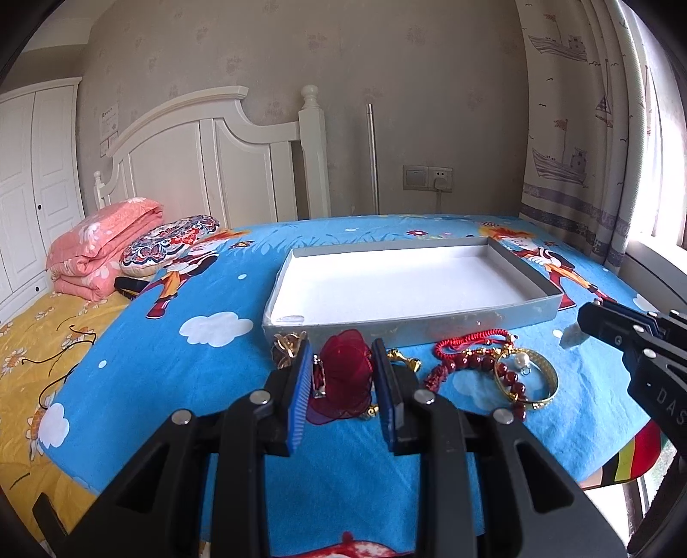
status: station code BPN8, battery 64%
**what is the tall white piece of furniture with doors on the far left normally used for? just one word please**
storage

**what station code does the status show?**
the station code is BPN8.

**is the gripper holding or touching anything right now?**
yes, it has a dark red, flower-like piece between its jaws.

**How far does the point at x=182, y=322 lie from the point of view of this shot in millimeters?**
267 mm

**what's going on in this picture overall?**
a gripper is working over a blue patterned cloth in a bedroom, with some jewelry and a shallow white tray with grey sides in front of it.

